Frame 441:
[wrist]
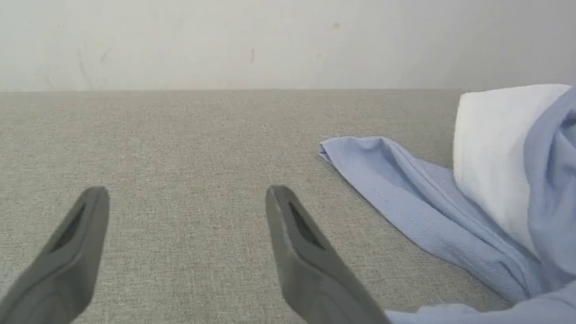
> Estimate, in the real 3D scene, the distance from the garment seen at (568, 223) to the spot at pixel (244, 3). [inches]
19.1
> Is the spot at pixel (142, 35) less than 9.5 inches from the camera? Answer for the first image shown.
no
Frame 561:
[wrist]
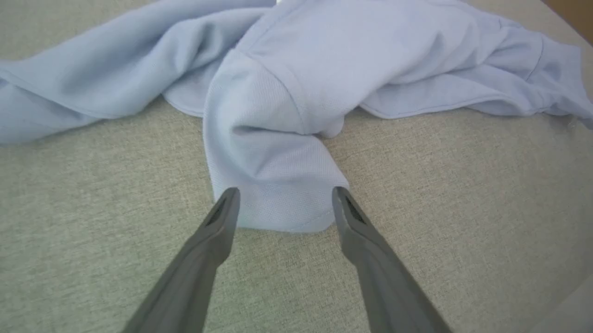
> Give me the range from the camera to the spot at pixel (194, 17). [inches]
5.8
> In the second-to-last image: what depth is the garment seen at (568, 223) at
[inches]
8.5
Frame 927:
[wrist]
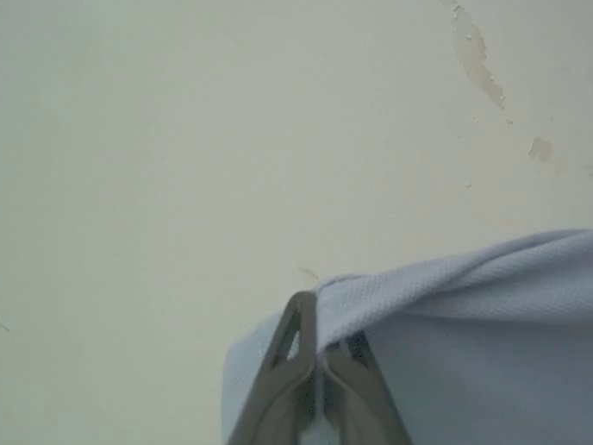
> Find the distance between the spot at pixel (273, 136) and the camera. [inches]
13.0
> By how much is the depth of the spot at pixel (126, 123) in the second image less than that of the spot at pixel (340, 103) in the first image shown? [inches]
11.9
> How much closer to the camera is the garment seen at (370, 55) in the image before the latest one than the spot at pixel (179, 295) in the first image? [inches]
2.6
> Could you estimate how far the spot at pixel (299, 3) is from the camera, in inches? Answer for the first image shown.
23.4
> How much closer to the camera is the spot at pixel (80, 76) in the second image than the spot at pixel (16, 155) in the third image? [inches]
9.7
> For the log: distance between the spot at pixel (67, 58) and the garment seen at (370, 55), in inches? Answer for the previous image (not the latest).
6.8
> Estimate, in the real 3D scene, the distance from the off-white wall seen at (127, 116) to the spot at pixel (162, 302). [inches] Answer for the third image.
6.0
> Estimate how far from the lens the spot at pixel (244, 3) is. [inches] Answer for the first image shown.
22.5
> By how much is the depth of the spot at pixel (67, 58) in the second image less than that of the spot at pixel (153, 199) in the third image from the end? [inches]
5.4
